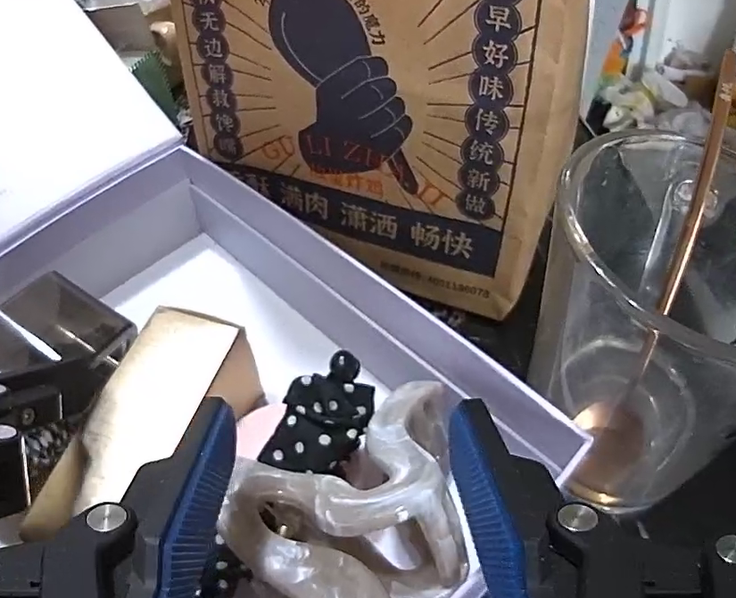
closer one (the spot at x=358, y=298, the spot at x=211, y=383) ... the spot at x=211, y=383
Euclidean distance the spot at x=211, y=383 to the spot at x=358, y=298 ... 6.0 cm
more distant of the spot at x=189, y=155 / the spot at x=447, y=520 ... the spot at x=189, y=155
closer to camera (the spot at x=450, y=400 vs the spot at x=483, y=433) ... the spot at x=483, y=433
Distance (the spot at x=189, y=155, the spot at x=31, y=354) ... 12.1 cm
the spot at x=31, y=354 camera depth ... 16.1 cm
